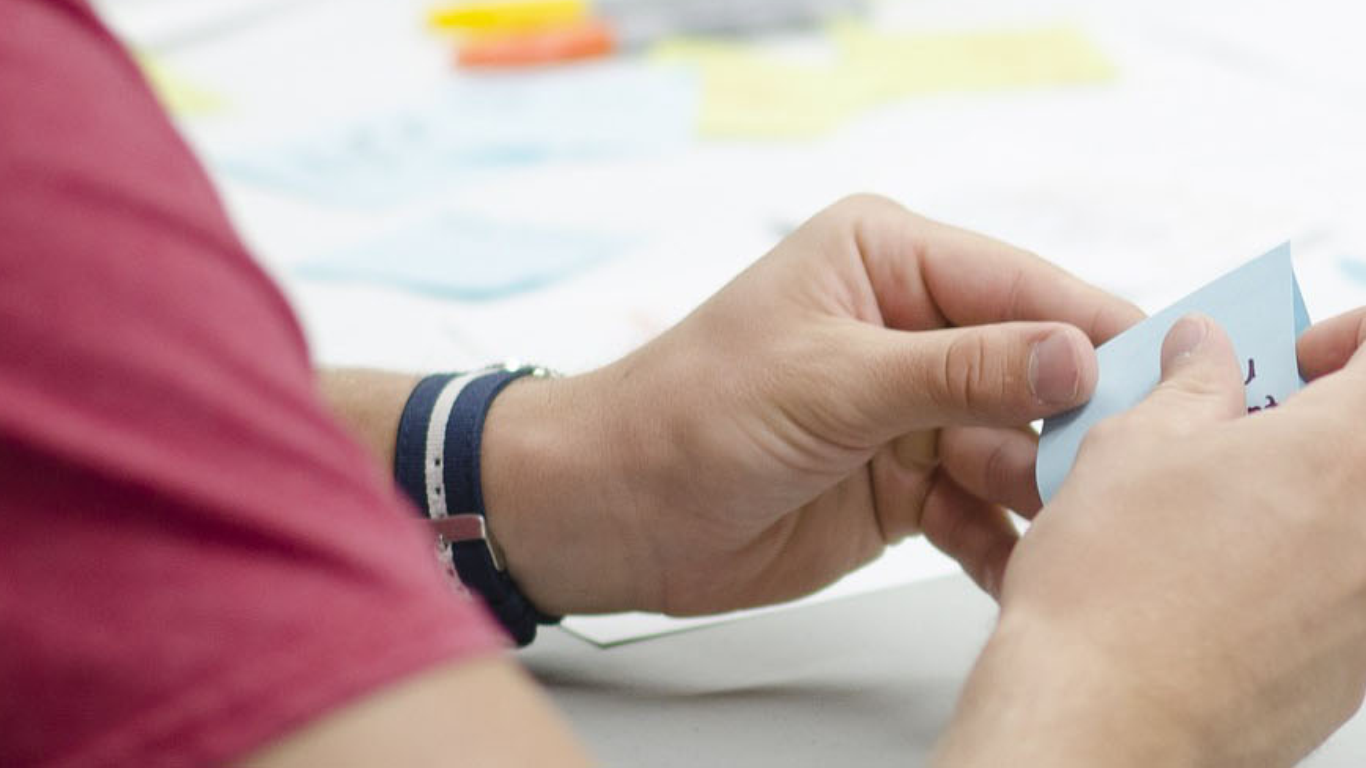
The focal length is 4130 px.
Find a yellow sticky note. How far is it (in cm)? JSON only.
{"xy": [872, 74], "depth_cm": 114.6}
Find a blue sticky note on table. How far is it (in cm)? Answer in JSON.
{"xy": [483, 134], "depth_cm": 110.9}
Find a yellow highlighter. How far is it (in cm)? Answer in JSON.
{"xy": [631, 21], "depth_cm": 118.4}
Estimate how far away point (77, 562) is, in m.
0.658
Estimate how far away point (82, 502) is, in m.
0.659
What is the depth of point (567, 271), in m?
1.015
